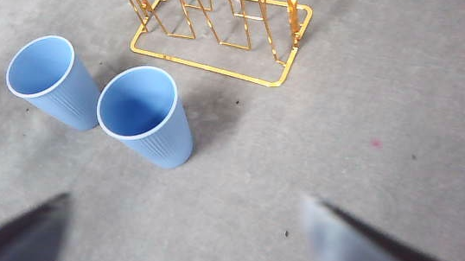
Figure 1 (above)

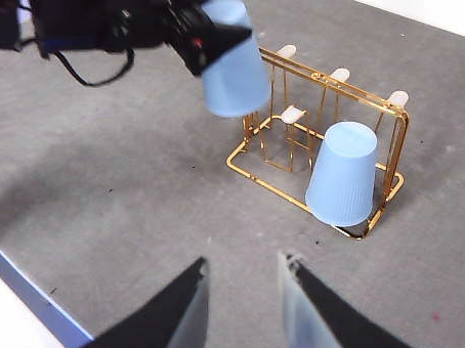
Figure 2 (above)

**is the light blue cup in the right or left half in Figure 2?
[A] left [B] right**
[B] right

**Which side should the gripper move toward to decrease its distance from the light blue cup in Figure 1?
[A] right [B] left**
[B] left

